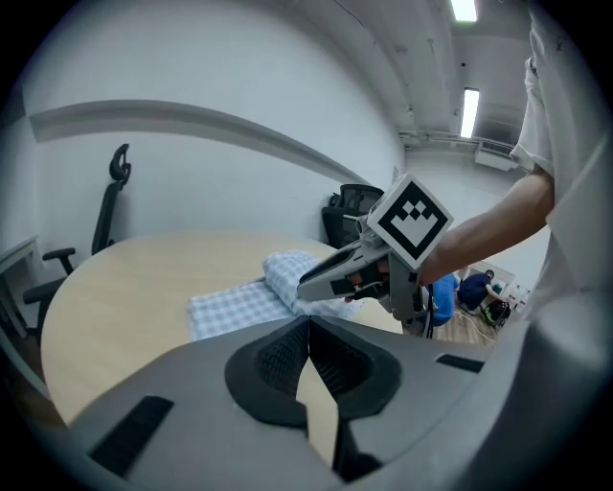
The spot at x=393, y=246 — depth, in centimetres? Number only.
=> 12.2
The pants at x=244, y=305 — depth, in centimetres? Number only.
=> 23.9
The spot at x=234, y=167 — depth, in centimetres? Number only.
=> 97.3
